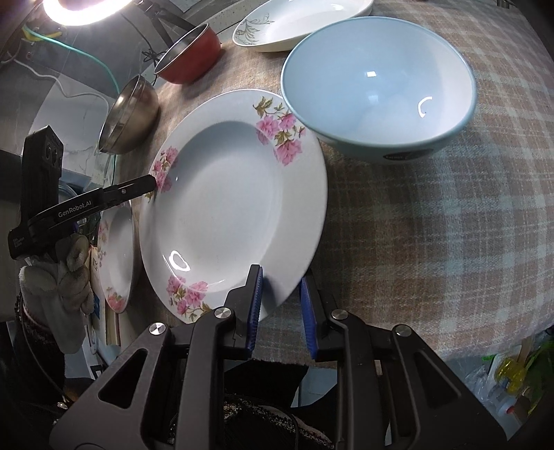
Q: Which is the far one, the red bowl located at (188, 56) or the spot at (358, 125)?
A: The red bowl located at (188, 56).
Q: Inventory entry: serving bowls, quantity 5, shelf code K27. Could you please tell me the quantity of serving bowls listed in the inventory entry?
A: The inventory entry lists 5 serving bowls.
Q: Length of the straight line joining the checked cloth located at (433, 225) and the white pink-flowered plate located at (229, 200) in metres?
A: About 0.151 metres.
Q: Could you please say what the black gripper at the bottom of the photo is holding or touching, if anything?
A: The rim of a flowered plate, it appears.
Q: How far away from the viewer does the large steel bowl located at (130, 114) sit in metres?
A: About 0.221 metres.
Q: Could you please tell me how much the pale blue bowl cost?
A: Can't tell from the photo.
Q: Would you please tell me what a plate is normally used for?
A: Serving food.
